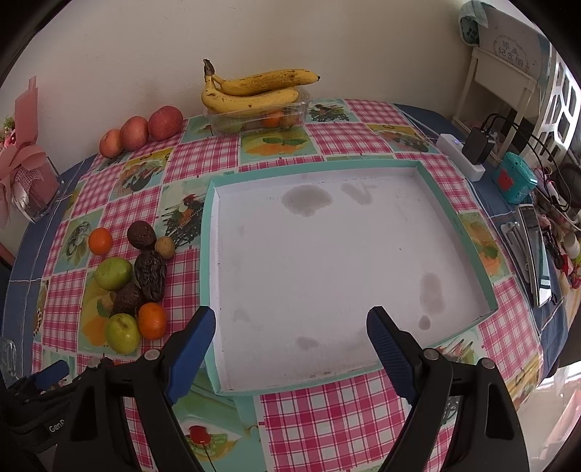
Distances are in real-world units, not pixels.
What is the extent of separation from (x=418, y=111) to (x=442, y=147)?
0.635 feet

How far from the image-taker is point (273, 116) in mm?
313

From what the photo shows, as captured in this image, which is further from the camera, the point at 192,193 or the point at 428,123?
the point at 428,123

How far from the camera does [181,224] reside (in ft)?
0.83

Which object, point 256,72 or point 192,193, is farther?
point 256,72

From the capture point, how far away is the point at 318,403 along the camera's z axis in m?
0.15

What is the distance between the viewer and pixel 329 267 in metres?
0.22

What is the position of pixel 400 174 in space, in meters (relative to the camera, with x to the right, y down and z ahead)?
(0.159, -0.108, 0.279)

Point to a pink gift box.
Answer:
(28,181)

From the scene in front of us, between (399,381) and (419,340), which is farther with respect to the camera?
(419,340)

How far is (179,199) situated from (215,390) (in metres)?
0.24

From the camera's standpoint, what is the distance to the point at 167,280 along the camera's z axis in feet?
0.70

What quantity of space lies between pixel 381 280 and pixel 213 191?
0.21 m

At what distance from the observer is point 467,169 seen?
292mm

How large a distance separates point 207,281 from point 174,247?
70 mm

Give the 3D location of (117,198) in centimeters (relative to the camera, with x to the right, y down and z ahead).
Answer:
(-28.8, -8.6, 28.4)

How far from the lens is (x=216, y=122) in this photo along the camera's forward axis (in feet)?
1.01

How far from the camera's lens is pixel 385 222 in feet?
0.80
